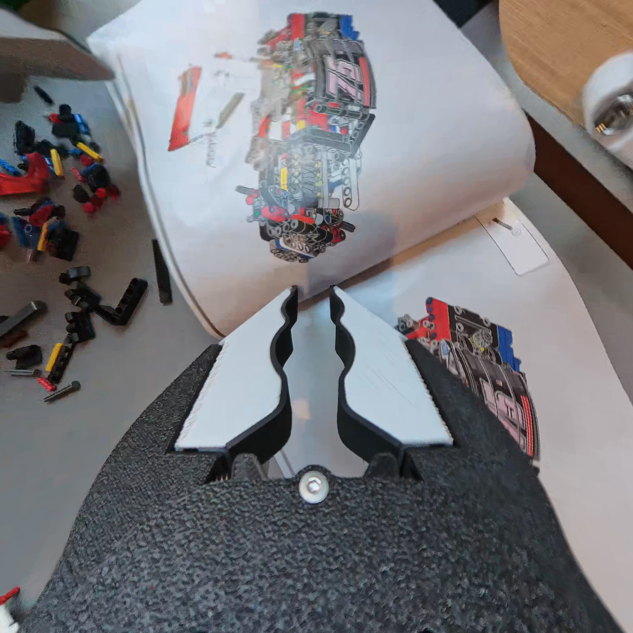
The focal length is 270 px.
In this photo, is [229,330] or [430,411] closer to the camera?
[430,411]

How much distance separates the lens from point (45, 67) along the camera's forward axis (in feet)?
0.48

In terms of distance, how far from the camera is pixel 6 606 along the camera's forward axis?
20.6 centimetres

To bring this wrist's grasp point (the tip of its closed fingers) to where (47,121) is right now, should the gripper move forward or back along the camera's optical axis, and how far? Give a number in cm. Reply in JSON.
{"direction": "forward", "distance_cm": 7.2}

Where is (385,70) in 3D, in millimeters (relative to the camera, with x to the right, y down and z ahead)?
(38, -134, 145)

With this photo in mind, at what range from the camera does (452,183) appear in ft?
0.45

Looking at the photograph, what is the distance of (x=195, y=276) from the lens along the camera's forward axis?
152 mm

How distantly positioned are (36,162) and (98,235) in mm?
74

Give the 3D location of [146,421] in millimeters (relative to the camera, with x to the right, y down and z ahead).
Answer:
(-43, 27, 68)

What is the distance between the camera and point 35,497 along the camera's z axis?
0.21 meters

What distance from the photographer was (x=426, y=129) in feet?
0.44

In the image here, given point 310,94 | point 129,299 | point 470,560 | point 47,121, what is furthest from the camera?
point 47,121

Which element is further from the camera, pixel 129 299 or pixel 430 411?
pixel 129 299

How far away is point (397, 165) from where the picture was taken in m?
0.14

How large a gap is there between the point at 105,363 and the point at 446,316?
24.4 centimetres

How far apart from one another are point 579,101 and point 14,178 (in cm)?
37.4

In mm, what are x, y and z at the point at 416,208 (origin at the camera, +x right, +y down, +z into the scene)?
(53, -57, 140)

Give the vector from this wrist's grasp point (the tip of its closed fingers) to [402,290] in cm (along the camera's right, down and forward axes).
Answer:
(5.1, -0.1, 0.5)

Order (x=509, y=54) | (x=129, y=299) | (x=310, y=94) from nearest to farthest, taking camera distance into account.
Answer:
(x=509, y=54) → (x=310, y=94) → (x=129, y=299)

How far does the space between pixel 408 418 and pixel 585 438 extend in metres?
0.14

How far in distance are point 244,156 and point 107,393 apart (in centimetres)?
19.7

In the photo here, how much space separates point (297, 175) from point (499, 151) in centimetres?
10.2

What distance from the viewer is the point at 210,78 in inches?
6.83

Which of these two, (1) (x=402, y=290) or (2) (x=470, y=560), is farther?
(1) (x=402, y=290)

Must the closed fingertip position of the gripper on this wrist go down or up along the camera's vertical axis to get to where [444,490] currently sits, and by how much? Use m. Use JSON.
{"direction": "down", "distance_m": 0.050}

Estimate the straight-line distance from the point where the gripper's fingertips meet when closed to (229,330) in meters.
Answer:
0.06

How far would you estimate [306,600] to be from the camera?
0.04 meters
